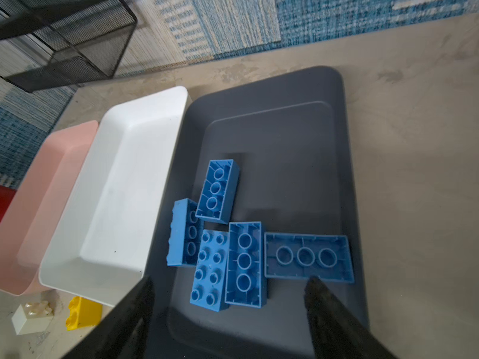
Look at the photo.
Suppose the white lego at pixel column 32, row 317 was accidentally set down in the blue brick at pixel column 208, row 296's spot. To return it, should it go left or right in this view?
left
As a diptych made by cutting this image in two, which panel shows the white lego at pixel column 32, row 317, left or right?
left
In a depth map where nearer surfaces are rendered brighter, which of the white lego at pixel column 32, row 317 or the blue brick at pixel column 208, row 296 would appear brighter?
the blue brick
